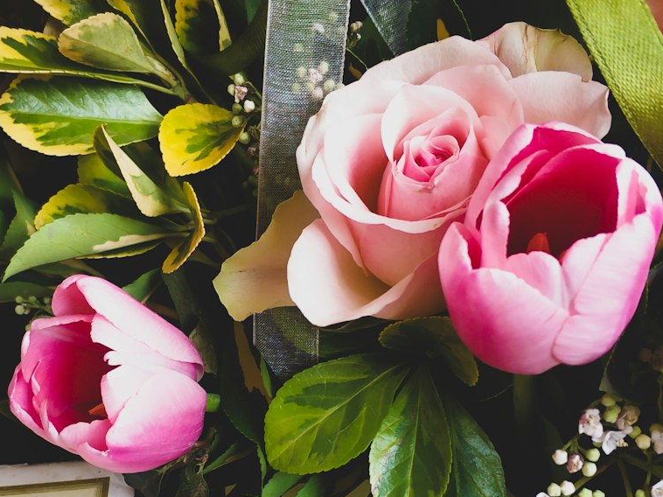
* **the pink rose at [404, 173] depth (from camera) (centimeters):** 33.6
* **the green leaf at [22, 54] camera depth (centimeters):** 38.4
* **point [272, 185]-point [210, 332] closer to camera:** point [272, 185]
* **farthest of point [531, 292] and the variegated leaf at [73, 114]:** variegated leaf at [73, 114]
* **point [588, 265] depth estimate (centimeters):** 30.6
* **d(the green leaf at [22, 54], the variegated leaf at [73, 114]) (centimeters):** 2.3
